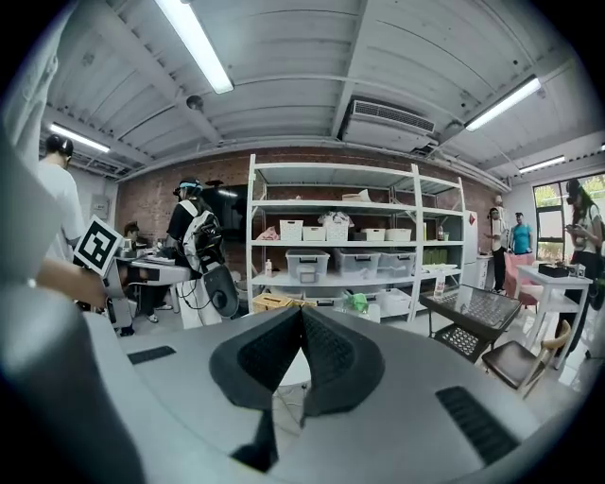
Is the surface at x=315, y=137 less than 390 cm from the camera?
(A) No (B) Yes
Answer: B
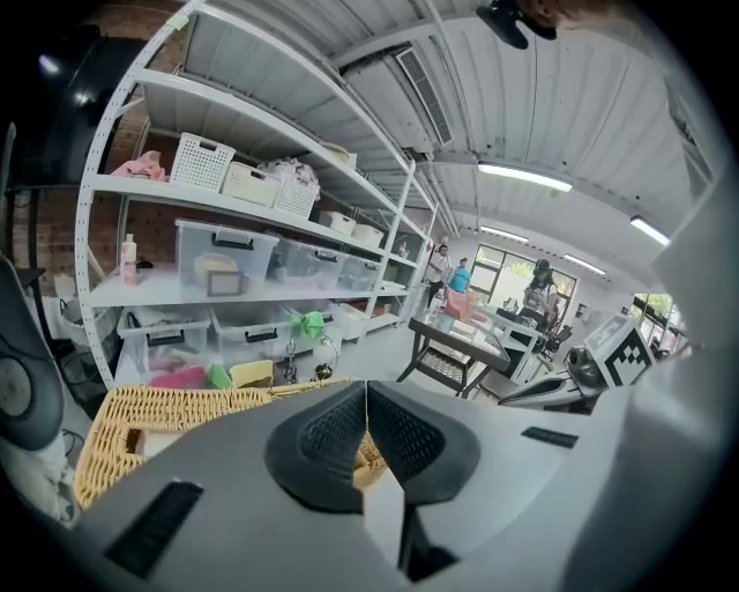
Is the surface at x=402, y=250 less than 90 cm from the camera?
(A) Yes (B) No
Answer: B
